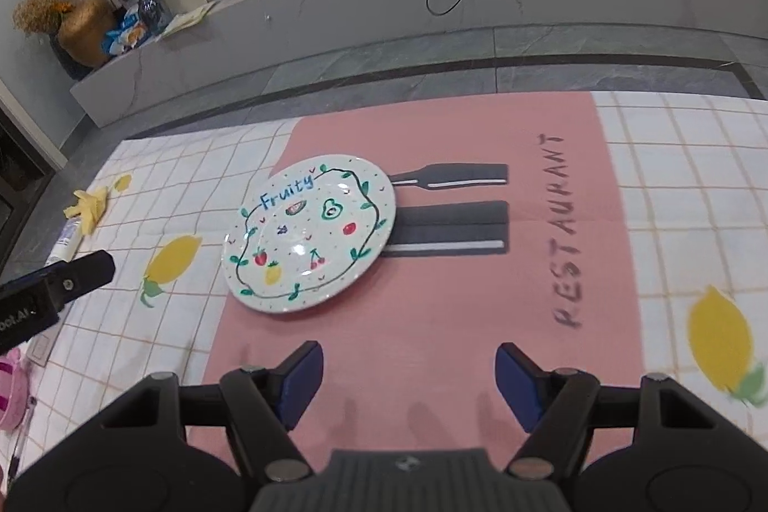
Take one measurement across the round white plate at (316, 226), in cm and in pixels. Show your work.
Physical size: about 14.5 cm
Edge pixels: (238, 298), (378, 168)
Size in pixels = sqrt((378 - 238)^2 + (298 - 168)^2) = 191 px
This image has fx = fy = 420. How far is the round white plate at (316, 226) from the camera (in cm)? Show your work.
Depth = focal length * physical size / size in pixels = 420 * 14.5 / 191 = 31.9 cm
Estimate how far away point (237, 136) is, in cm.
43.4
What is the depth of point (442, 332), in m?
0.247
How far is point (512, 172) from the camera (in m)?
0.302
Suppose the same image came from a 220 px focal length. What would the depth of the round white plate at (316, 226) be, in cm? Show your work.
Depth = focal length * physical size / size in pixels = 220 * 14.5 / 191 = 16.7 cm
